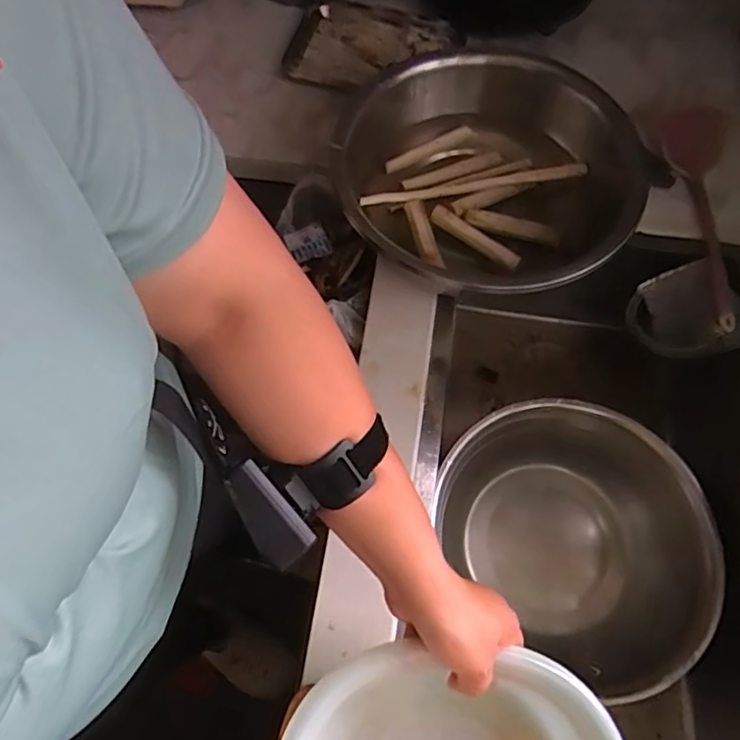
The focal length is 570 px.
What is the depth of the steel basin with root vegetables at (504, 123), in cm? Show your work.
Endpoints: (331, 172), (649, 172)
True span ≈ 37.9 cm
Span in pixels = 649 - 331 = 318 px
Depth = focal length × true span / span in pixels = 570 × 37.9 / 318 = 67.9 cm
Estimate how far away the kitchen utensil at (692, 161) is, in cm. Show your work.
Endpoints: (707, 106), (720, 335)
True span ≈ 29.3 cm
Span in pixels = √((720 - 707)² + (335 - 106)²) = 229 px
Depth = focal length × true span / span in pixels = 570 × 29.3 / 229 = 72.9 cm
